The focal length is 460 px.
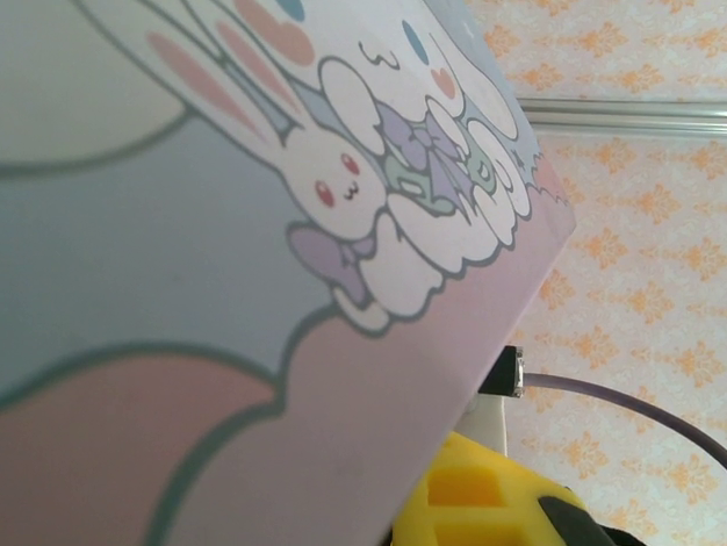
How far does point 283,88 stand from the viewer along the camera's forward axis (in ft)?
0.222

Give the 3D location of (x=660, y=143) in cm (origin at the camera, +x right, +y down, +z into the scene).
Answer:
(43.1, -18.8, 65.9)

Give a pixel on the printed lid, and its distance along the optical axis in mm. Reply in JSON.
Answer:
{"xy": [264, 228], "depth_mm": 57}

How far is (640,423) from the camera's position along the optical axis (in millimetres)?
591

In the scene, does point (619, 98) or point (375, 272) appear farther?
point (619, 98)

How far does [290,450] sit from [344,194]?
0.037 metres

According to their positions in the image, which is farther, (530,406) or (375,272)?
(530,406)

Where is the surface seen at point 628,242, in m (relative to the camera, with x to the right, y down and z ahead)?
(0.375, -0.043, 0.642)

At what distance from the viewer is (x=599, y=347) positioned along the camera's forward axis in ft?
2.043

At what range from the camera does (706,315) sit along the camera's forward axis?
0.599 meters

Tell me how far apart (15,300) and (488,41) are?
66.7 centimetres

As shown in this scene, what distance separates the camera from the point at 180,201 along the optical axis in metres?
0.051

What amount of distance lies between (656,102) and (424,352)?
74.6 centimetres

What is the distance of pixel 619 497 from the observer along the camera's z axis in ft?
1.899

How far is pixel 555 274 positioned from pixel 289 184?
0.661 metres

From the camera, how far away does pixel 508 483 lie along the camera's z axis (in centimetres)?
6.6

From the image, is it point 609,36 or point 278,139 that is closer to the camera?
point 278,139

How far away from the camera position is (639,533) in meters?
0.565

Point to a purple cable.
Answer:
(623, 402)
